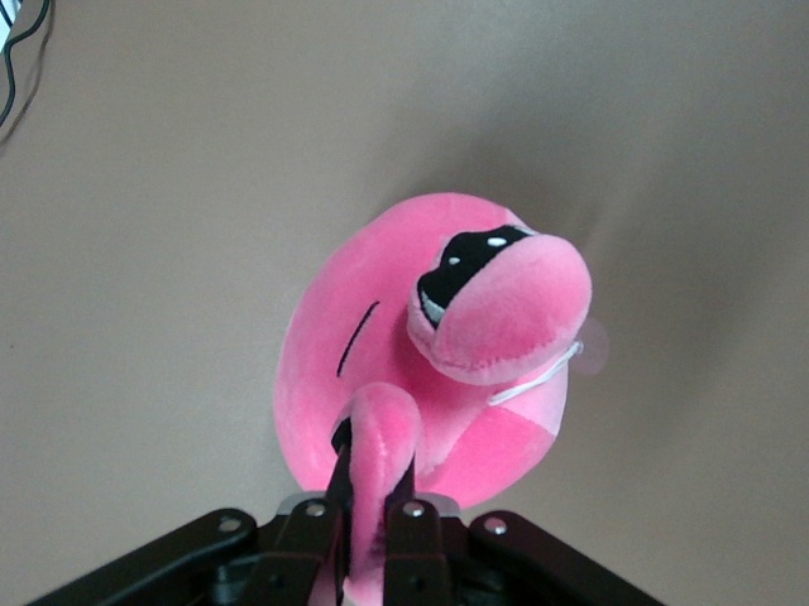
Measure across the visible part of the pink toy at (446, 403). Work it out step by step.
Actual span ≈ 13.6 cm
Edges: (325, 267), (515, 481)
Span in the image = √((515 − 325)² + (481 − 267)²) = 286 px
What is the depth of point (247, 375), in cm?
36.9
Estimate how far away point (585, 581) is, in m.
0.09
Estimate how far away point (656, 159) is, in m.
0.35
